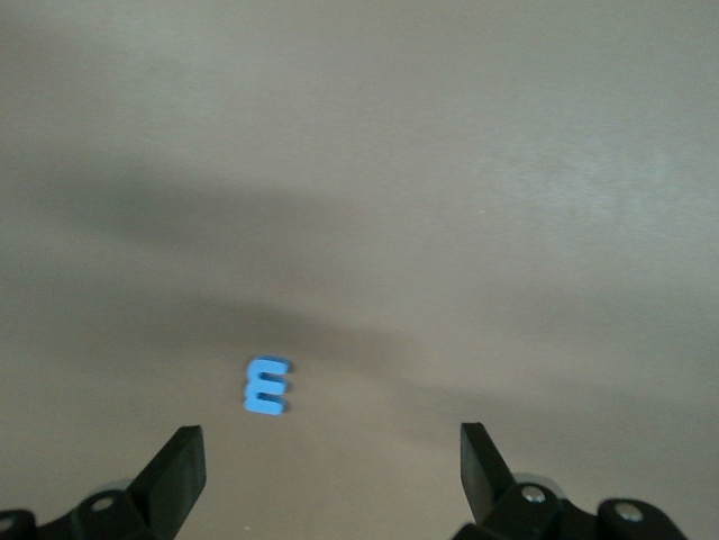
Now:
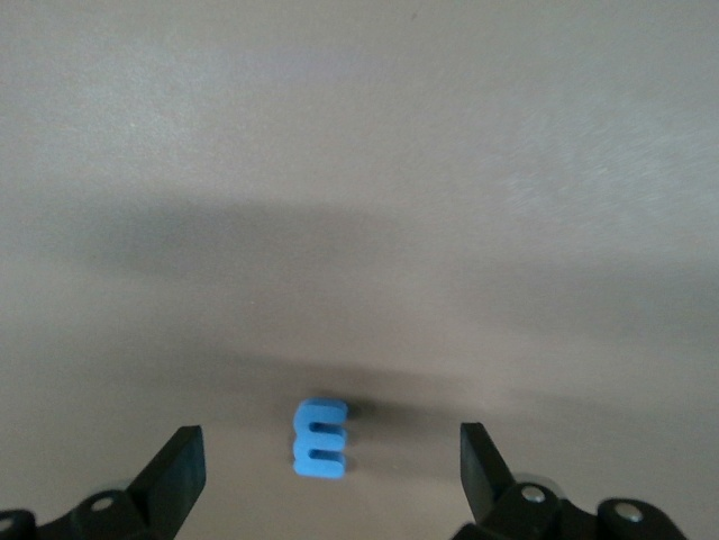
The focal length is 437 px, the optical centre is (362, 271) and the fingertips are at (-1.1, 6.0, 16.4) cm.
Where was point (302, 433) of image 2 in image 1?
[253, 380]
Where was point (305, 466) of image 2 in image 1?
[253, 404]
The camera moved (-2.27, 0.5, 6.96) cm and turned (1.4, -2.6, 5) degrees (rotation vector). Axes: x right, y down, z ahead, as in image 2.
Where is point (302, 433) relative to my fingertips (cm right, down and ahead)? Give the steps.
Match in image 1: (253, 380)
Lens distortion: small
With the camera's turn undone = (253, 380) rotated by (-1.4, 2.6, -5) degrees = (283, 399)
Disparity in y = 399 - 433 = -34 px
Pixels from centre = 399 - 271 = 128 px
Depth = (focal length * move down - pixels from centre * move ahead) / disparity = (437 * 0.5 - 128 * 6.96) / (-34) = (218.5 - 890.88) / (-34) = -672.38 / (-34) = 19.8 cm
Right of the camera = (x - centre x) * depth / focal length = (302 - 362) * 19.8 / 437 = -2.7 cm
Down from the camera = (y - centre y) * depth / focal length = (433 - 271) * 19.8 / 437 = 7.3 cm
Offset = (right, down, depth) - fingertips = (-2.7, 7.3, 19.8) - (-1.1, 6.0, 16.4) = (-1.6, 1.3, 3.4) cm
Is that point where the fingertips would close? no
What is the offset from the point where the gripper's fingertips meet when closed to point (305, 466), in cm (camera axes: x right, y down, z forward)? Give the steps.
Match in image 1: (253, 404)
Lens distortion: small
With the camera's turn undone = (253, 404) rotated by (-1.4, 2.6, -5) degrees = (285, 423)
Disparity in y = 423 - 466 = -43 px
Pixels from centre = 423 - 271 = 152 px
Depth = (focal length * move down - pixels from centre * move ahead) / disparity = (437 * 0.5 - 152 * 6.96) / (-43) = (218.5 - 1057.92) / (-43) = -839.42 / (-43) = 19.5 cm
Right of the camera = (x - centre x) * depth / focal length = (305 - 362) * 19.5 / 437 = -2.5 cm
Down from the camera = (y - centre y) * depth / focal length = (466 - 271) * 19.5 / 437 = 8.7 cm
Offset = (right, down, depth) - fingertips = (-2.5, 8.7, 19.5) - (-1.1, 6.0, 16.4) = (-1.4, 2.7, 3.1) cm
Is that point where the fingertips would close? no
